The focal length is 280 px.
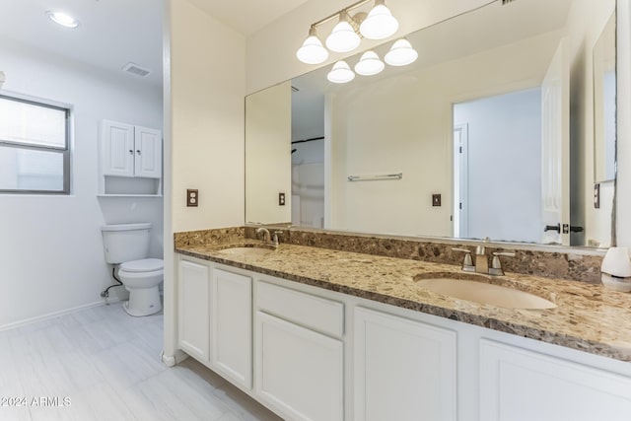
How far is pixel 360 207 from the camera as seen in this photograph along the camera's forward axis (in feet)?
5.51

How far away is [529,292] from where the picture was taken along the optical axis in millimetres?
972

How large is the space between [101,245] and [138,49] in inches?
73.6

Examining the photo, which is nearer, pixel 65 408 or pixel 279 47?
pixel 65 408

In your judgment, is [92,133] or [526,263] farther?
[92,133]

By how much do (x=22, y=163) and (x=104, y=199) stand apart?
64 cm

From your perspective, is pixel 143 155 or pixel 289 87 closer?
pixel 289 87

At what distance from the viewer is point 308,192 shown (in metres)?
1.94

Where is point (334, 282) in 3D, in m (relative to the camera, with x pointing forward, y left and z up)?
(1.02, -0.07, -0.26)

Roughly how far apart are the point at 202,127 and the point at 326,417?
180 centimetres

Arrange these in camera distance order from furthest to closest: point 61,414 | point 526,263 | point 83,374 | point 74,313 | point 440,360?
1. point 74,313
2. point 83,374
3. point 61,414
4. point 526,263
5. point 440,360

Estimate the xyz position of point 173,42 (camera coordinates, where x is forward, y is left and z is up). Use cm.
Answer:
(173, 89, 105)

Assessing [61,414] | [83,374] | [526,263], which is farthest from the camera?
[83,374]

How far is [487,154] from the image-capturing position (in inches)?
50.3

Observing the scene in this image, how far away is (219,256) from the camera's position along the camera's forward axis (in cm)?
147

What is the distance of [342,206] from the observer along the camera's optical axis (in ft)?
5.76

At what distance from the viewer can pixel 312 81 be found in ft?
6.03

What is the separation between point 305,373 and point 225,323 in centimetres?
55

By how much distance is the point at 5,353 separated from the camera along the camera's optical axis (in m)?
1.90

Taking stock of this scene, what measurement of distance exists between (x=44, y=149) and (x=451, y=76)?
11.0 ft

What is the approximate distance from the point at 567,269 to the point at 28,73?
12.6ft

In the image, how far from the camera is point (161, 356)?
6.15ft

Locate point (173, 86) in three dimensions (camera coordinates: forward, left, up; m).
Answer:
(1.73, 0.89, 0.78)
